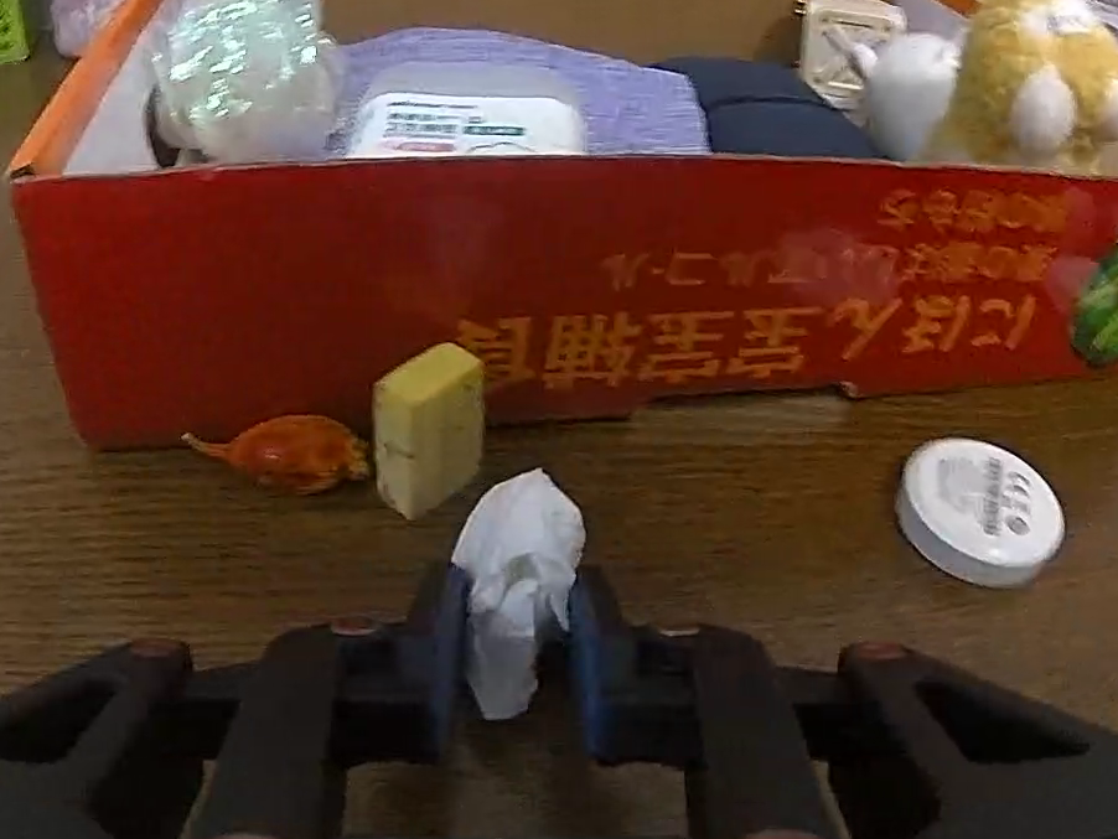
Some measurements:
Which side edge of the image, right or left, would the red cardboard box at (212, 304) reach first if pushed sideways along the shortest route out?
Left.
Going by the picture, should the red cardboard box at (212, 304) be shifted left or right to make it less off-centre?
Right.
